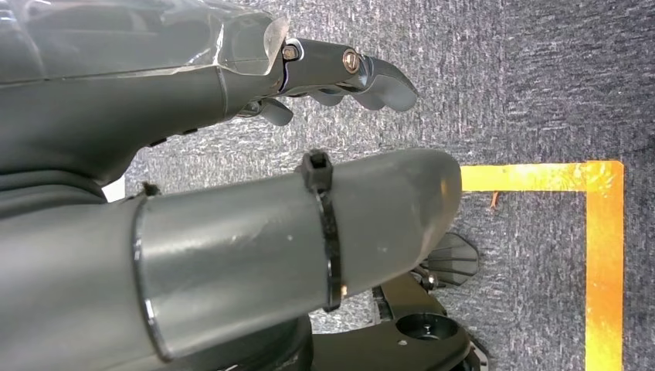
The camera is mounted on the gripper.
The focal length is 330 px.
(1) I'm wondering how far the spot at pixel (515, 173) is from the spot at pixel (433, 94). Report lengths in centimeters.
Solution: They're about 20.0 centimeters apart.
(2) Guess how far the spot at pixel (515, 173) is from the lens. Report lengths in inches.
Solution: It's roughly 22.1 inches from the lens.
